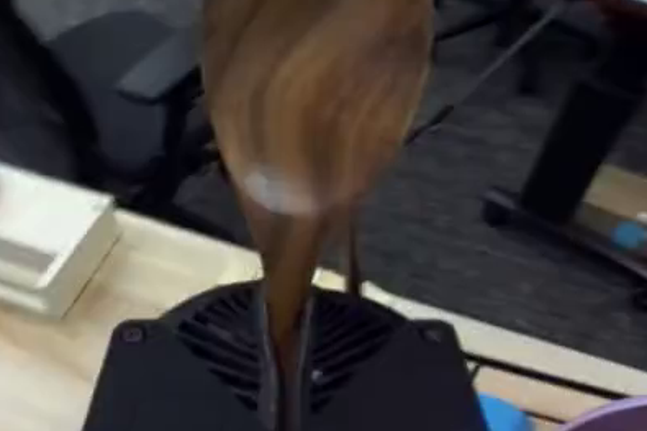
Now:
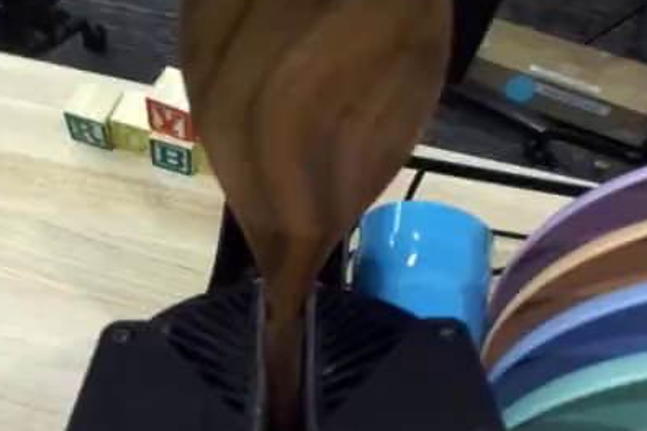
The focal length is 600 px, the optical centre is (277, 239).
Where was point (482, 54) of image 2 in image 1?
[589, 199]
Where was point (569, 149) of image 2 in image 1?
out of view
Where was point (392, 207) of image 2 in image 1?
hidden
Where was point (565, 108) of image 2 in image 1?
out of view
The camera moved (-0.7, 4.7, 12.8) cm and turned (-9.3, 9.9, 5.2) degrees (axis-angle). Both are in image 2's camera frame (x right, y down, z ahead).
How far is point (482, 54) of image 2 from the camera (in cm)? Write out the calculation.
Same point in image 1: (589, 199)
Lens distortion: small
Corrected for the turn = (589, 199) rotated by (9.3, -9.9, -5.2) degrees = (464, 83)
Shift in y = 83 - 54 = 29 px
Pixels from centre = 83 - 239 = -156 px
Depth = (focal length * move down - pixels from centre * move ahead) / shift = (600 * 4.7 - (-156) * 12.8) / 29 = (2820 - (-1996.8)) / 29 = 4816.8 / 29 = 166.1 cm
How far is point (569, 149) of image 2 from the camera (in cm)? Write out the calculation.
Same point in image 1: out of view, so can't triangulate
Depth by eye ≈ 165.3 cm
